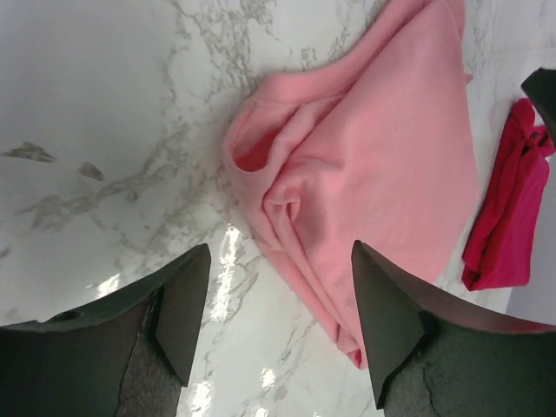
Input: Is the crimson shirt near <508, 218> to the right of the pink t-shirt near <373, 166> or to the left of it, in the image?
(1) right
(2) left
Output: (1)
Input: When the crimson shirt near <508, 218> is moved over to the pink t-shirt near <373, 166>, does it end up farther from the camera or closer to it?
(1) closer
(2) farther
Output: (1)
